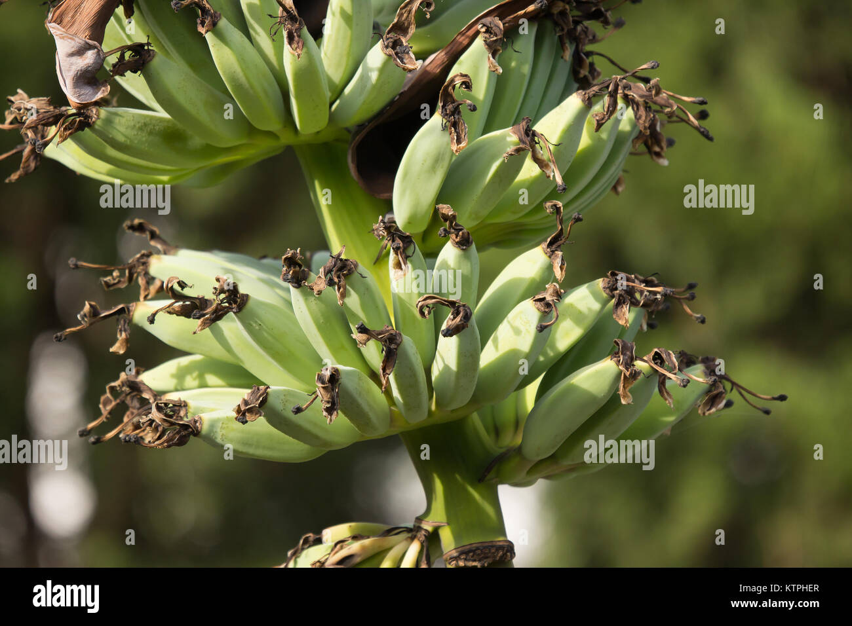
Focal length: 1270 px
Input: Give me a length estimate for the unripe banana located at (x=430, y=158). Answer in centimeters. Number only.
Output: 12.1
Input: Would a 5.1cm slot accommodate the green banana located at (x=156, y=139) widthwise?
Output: Yes.
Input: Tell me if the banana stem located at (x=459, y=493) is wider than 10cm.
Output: No.
